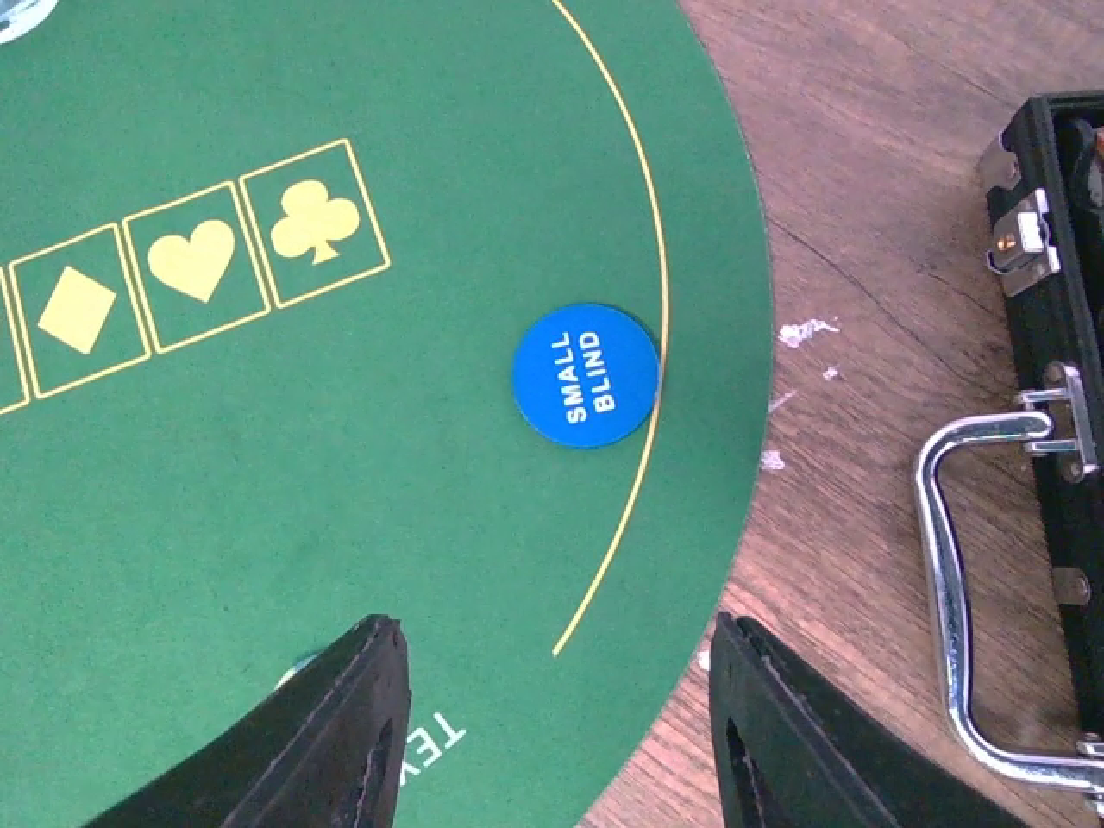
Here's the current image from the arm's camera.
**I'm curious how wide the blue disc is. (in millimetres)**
49

